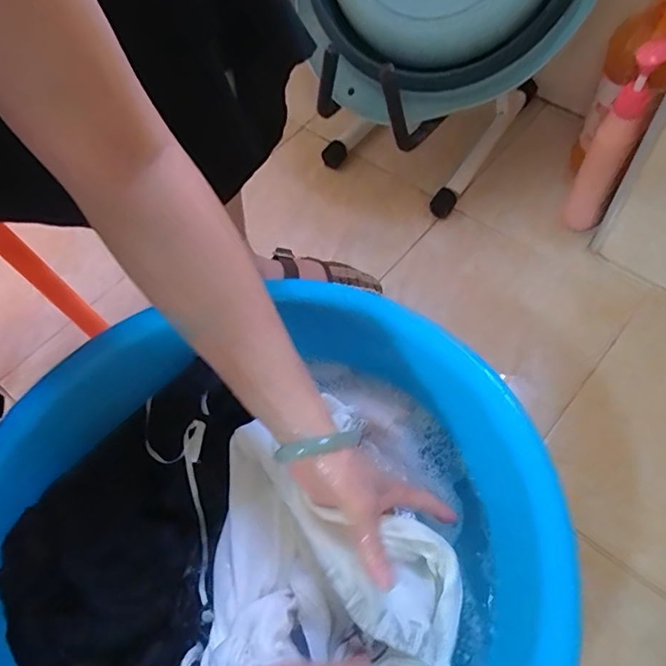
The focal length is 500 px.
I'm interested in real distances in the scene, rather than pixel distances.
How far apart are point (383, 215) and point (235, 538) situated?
516mm

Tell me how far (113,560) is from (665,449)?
0.577m

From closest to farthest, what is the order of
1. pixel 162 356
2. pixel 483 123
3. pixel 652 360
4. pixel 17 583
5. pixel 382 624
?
1. pixel 382 624
2. pixel 17 583
3. pixel 162 356
4. pixel 652 360
5. pixel 483 123

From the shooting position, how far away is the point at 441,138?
797mm

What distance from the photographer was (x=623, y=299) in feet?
2.033

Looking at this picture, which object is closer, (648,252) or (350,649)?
(350,649)

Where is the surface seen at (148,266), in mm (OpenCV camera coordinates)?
(-117, -40, 338)

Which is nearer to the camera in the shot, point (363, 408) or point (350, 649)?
point (350, 649)

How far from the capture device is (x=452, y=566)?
15.40 inches

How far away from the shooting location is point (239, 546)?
427mm

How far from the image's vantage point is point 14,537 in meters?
0.432

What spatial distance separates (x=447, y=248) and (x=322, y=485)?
44.5 cm

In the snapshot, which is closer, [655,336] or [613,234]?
[655,336]

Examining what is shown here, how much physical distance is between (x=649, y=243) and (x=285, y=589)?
23.31 inches

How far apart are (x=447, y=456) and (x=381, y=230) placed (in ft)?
1.269

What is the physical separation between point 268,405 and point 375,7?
510mm

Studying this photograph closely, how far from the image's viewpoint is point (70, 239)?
0.738 m

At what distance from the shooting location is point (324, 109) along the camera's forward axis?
2.259ft

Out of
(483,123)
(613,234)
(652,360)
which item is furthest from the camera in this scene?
(483,123)

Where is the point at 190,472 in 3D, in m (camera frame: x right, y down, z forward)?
(-0.127, 0.128, 0.445)

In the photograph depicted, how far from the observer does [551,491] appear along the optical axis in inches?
14.65

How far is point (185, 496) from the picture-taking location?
442mm

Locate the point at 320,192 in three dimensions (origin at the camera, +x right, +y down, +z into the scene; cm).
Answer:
(-1.6, -20.9, 79.7)
